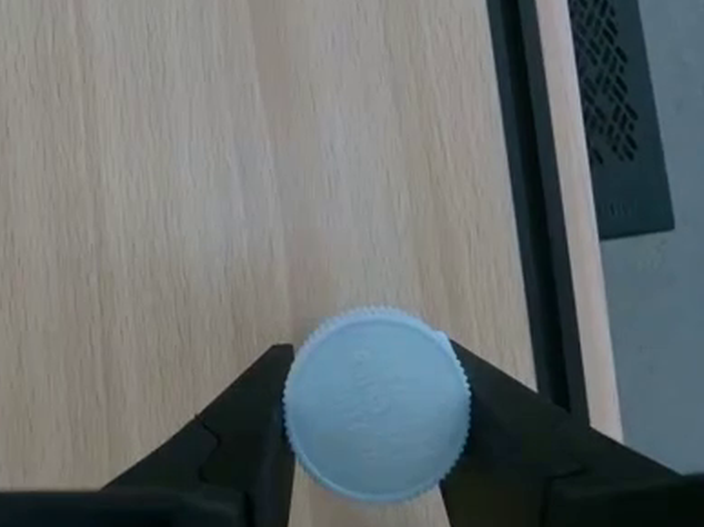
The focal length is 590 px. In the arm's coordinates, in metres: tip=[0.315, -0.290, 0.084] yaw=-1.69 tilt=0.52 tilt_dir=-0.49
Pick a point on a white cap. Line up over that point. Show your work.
White cap: pixel (375, 384)
Going straight down, the gripper lands at: (353, 368)
Gap right in the image ≈ -0.005 m (as if seen from straight overhead; perspective puts the point's pixel right of the landing spot)
Gap up in the image ≈ -0.002 m
Image right, in the arm's axes = (cos(yaw), sin(yaw)) = (cos(-1.69), sin(-1.69)) = (-0.119, -0.993)
Image up, in the arm's axes = (-sin(yaw), cos(yaw)) = (0.993, -0.119)
Move = gap right · image right + gap up · image up = -0.005 · (-0.119, -0.993) + (-0.002) · (0.993, -0.119) = (-0.001, 0.005) m
Target = tip + move = (0.315, -0.290) + (-0.001, 0.005) = (0.314, -0.285) m
Distance to move = √((-0.001)² + 0.005²) = 0.005 m
Lined up before the move (within 0.02 m)? 0.005 < 0.02, so yes
